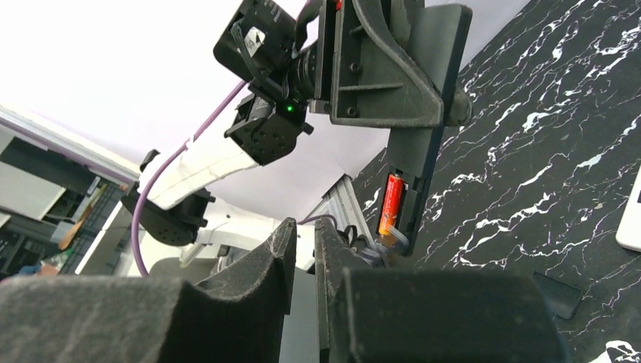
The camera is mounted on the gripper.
Lateral offset direction of the orange-red battery relative to the TCP: left or right? right
How far must the end effector move forward until its tips are level with the orange-red battery, in mm? A rough figure will do. 50 mm
